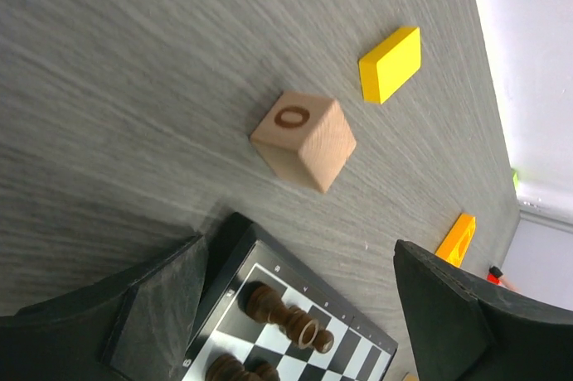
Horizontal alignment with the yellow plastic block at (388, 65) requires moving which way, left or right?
Right, judging by the image.
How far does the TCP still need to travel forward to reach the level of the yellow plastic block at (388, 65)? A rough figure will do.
That'd be 10 centimeters.
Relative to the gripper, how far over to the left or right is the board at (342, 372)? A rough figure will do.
Maybe 3 centimeters right.
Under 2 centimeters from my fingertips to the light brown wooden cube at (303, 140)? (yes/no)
no
